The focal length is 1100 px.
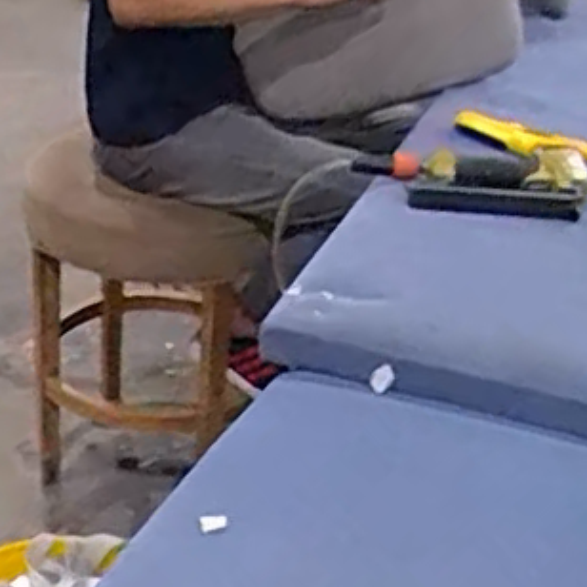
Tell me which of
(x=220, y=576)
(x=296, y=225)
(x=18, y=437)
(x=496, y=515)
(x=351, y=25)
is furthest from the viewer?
(x=18, y=437)

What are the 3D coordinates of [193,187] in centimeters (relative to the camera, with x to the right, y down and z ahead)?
(-14.7, -15.5, 161.6)

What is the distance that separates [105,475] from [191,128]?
802 millimetres

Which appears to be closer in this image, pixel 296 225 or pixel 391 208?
pixel 391 208

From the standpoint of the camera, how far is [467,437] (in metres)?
0.901

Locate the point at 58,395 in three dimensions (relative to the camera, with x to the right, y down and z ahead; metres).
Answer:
(-0.408, 0.177, 1.878)

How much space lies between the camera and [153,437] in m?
2.104

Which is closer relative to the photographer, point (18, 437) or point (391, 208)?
point (391, 208)

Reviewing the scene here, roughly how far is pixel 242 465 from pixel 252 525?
0.072 meters

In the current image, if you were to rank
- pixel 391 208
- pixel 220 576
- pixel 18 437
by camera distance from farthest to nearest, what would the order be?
pixel 18 437
pixel 391 208
pixel 220 576

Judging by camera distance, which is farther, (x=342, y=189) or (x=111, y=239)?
(x=111, y=239)

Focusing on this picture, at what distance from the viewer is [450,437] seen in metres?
0.906

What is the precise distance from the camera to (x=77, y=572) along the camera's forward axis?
127.3 cm

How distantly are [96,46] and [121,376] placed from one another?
85.7cm

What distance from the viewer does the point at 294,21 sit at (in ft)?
5.788

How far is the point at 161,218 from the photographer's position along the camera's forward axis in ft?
5.513

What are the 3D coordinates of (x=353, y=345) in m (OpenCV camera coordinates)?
(0.053, 0.047, 0.982)

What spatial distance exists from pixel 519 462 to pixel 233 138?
2.893 feet

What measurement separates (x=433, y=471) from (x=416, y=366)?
0.108 meters

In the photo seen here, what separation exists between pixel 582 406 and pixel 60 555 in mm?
681

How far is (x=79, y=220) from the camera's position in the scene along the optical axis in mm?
1737

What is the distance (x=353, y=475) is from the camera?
88.0 centimetres

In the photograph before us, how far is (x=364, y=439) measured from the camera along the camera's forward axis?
915 millimetres
